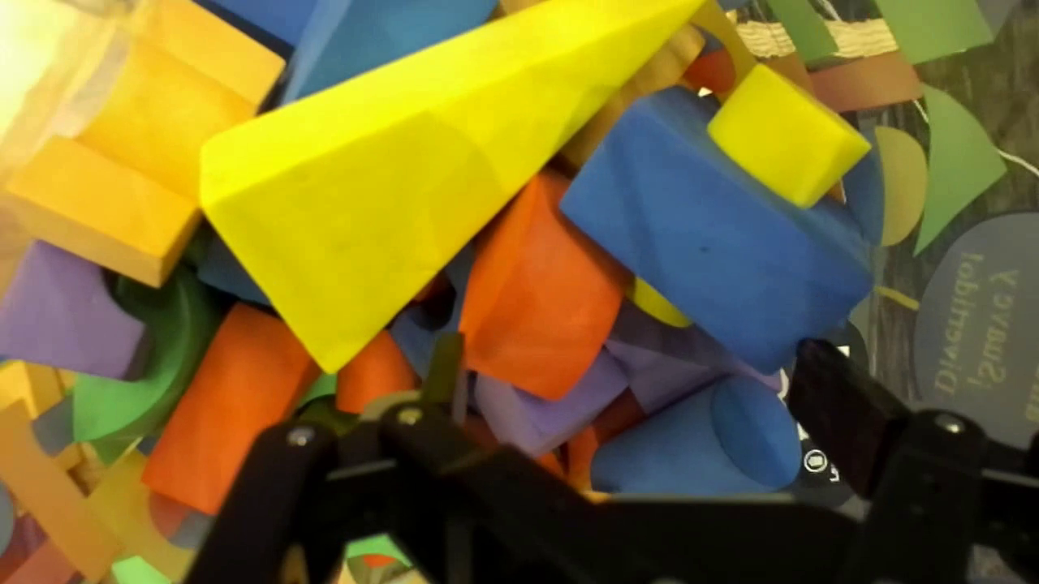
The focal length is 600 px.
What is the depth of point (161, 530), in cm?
22.1
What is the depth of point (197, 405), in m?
0.22
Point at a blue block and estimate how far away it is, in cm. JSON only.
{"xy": [752, 260], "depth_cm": 15.4}
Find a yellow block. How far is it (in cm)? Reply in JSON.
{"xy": [791, 143], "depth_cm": 15.3}
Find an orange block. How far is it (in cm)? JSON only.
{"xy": [546, 281], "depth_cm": 16.7}
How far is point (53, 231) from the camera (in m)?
0.15
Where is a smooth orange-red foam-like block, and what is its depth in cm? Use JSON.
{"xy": [257, 370], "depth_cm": 22.3}
